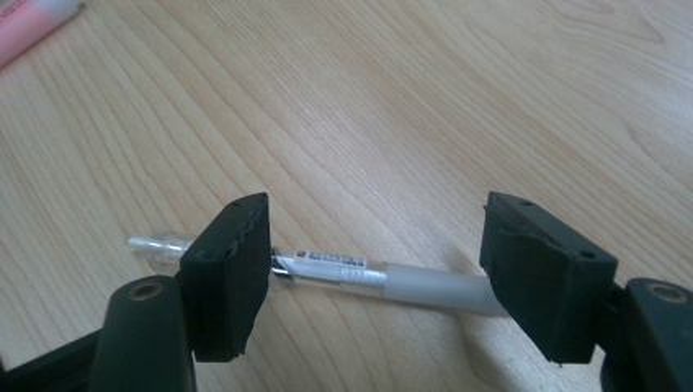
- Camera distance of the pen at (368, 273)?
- 11.5 cm
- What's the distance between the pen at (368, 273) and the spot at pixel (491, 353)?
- 4.5 cm
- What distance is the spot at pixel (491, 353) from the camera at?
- 11.0 cm
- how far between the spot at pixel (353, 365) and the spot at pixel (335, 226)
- 4.8 cm
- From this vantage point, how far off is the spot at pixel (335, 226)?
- 13.3 cm
